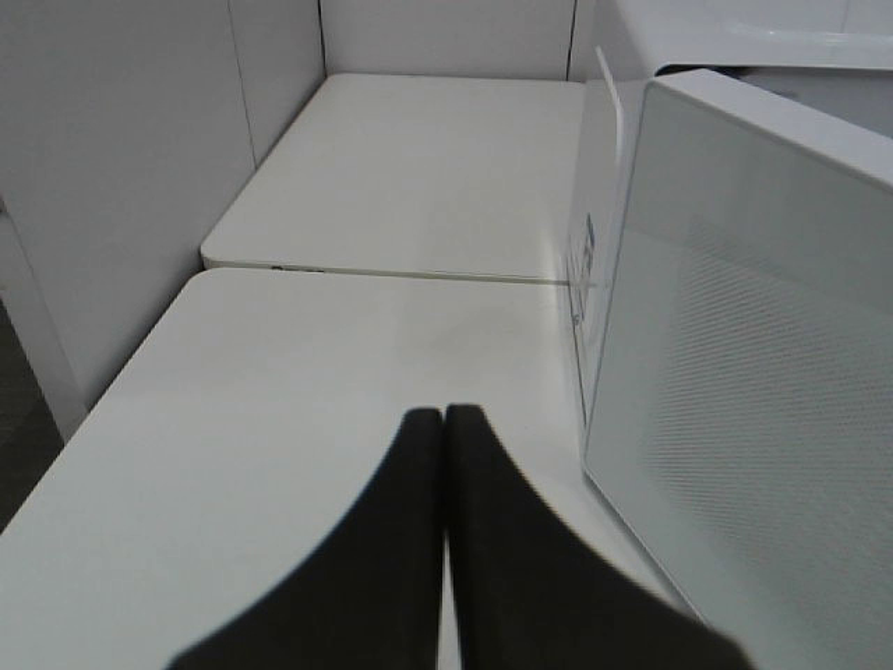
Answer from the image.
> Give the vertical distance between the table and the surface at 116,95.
17.2 cm
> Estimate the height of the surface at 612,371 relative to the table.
9.8 cm
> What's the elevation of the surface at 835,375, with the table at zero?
18.3 cm
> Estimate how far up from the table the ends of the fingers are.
24.5 cm
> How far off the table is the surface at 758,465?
12.2 cm
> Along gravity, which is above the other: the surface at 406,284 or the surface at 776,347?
The surface at 776,347
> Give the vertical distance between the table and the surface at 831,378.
18.1 cm
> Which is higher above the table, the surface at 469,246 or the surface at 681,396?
The surface at 681,396
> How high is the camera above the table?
34.0 cm
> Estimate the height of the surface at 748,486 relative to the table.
10.9 cm
